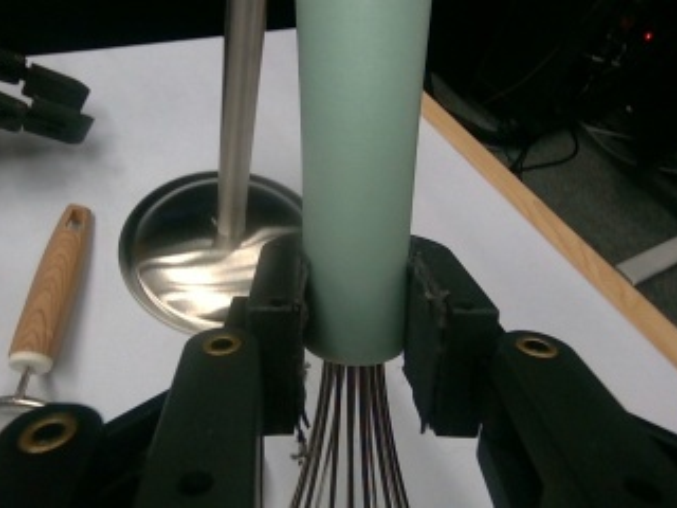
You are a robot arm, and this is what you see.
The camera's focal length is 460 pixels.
depth of point (582,216): 1.471 metres
farther one between point (496,92) and point (394,147): point (496,92)
lens-to-point (81,119) distance: 0.298 metres
point (83,64) camera distance: 0.411 metres
